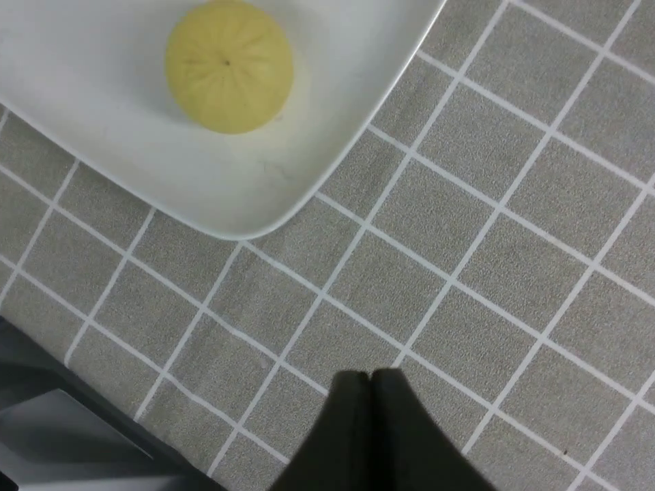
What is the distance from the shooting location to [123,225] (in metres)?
0.328

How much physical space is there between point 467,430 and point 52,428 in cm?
34.1

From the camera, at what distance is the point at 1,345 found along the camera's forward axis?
0.589 metres

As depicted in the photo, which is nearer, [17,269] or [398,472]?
[398,472]

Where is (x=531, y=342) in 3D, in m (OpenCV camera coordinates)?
(0.096, 0.045, 0.287)

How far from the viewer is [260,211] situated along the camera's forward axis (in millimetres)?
298

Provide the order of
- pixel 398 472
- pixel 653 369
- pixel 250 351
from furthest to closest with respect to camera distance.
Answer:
pixel 250 351 > pixel 653 369 > pixel 398 472

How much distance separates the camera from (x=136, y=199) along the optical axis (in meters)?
0.325

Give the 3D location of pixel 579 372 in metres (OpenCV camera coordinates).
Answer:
(0.116, 0.058, 0.282)

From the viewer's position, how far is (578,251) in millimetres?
284

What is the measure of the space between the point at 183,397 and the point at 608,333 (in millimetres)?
211

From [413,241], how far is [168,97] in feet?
0.476

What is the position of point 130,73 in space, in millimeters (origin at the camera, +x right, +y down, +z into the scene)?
(-102, -89, 327)

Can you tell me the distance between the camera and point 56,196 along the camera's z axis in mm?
333

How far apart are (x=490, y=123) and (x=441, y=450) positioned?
9.26 inches

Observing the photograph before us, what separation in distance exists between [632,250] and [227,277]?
0.193 meters

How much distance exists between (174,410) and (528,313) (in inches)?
7.31

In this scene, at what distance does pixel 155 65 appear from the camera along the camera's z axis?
12.77 inches

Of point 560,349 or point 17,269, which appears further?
point 17,269

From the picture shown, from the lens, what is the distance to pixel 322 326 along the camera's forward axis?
0.305m

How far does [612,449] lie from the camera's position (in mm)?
279

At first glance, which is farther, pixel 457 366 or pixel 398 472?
pixel 457 366

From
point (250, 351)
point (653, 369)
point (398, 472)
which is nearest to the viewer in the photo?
point (398, 472)
